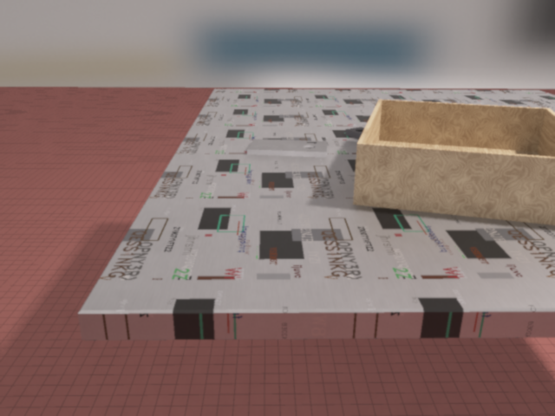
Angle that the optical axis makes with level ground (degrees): 22
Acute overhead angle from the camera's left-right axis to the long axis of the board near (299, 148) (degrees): 6
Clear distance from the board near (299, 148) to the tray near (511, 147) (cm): 6.9
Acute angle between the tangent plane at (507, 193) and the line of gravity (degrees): 0
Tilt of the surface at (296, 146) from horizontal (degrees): 1
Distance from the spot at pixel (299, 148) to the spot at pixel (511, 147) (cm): 36.1
